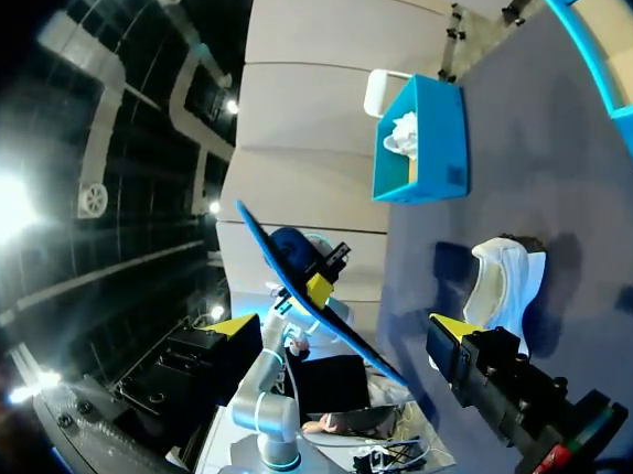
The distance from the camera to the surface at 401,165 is 803 millimetres.
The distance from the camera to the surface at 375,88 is 1600 millimetres.
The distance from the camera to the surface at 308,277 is 305 millimetres.
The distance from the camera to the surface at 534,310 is 231 millimetres.
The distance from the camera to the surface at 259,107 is 1797 millimetres.
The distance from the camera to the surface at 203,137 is 4696 millimetres.
